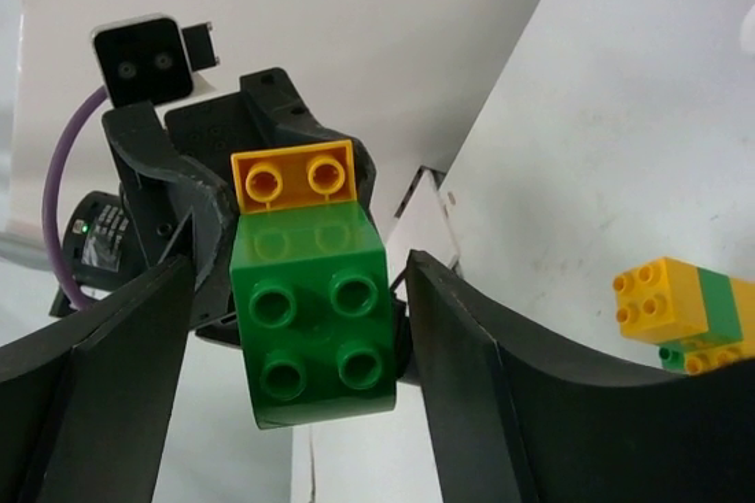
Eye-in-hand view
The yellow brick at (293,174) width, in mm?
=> I'd put it at 16 mm.
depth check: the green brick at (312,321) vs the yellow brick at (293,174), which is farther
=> The more distant is the yellow brick.
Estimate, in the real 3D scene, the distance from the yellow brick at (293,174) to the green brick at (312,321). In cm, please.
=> They're about 4.1 cm apart.
